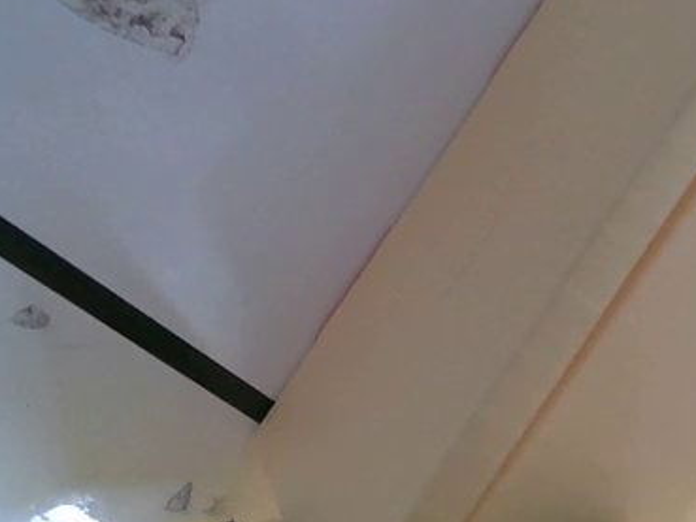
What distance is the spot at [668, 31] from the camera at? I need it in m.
0.081
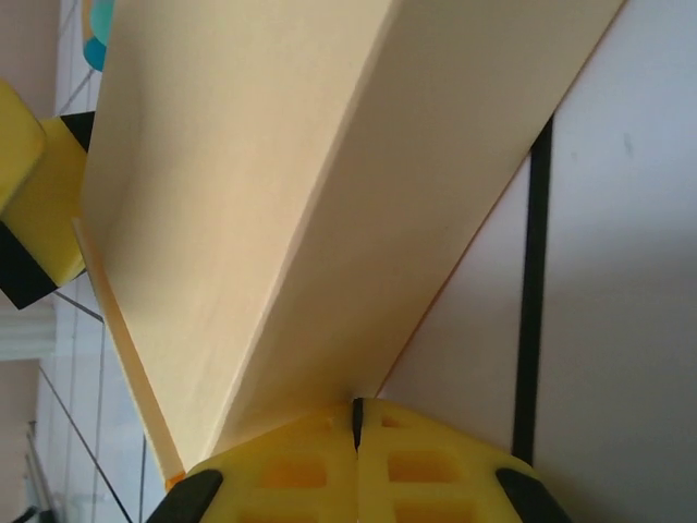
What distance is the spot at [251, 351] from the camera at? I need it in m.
0.065
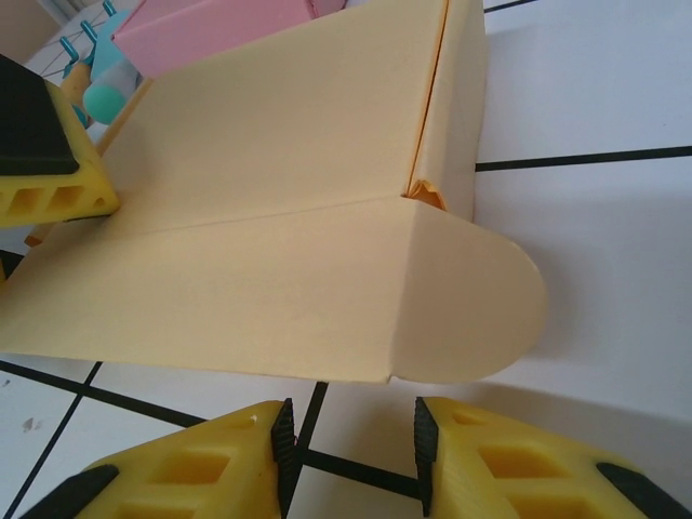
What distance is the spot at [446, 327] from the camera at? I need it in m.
0.079
